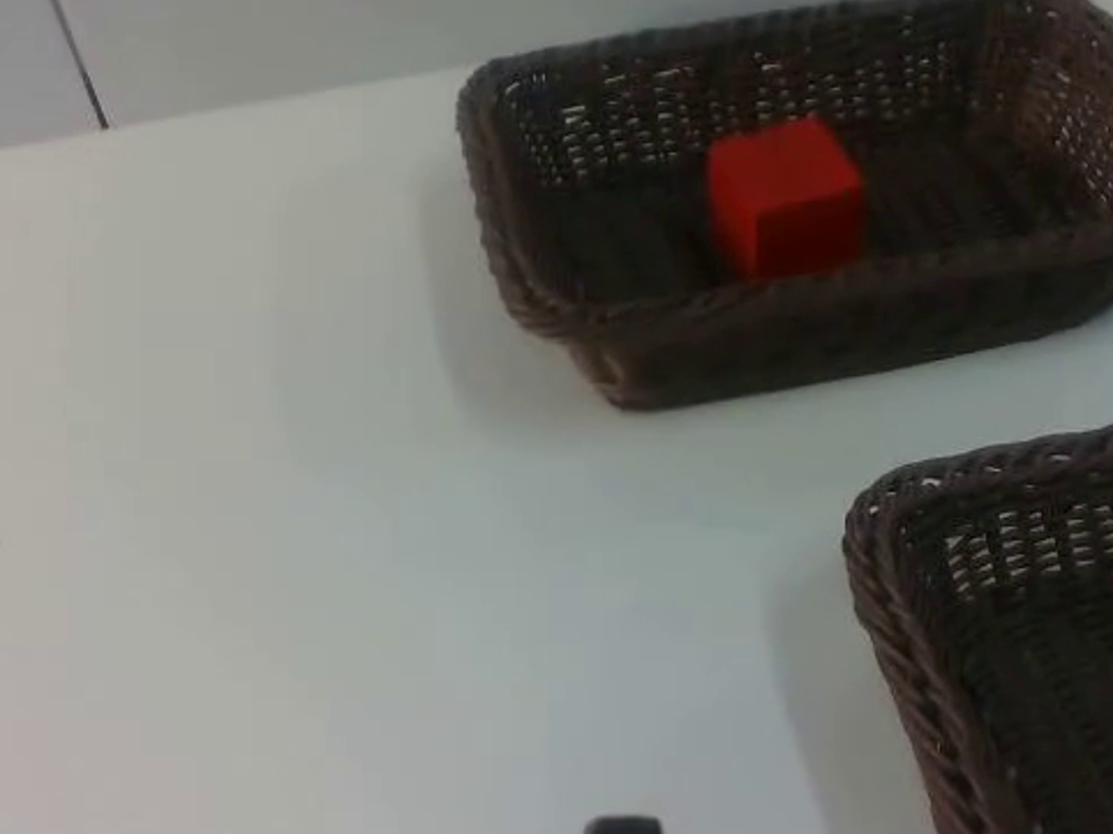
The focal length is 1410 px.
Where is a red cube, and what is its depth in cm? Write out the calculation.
Position in the image: (783, 183)
Edges: (712, 212), (862, 186)
Span in pixels = √((862 - 712)² + (212 - 186)²) = 152 px
Real span ≈ 6.5 cm
Depth = focal length × real span / span in pixels = 1410 × 6.5 / 152 = 60.3 cm
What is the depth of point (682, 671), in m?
0.492
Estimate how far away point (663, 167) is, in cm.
65.7
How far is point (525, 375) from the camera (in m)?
0.595
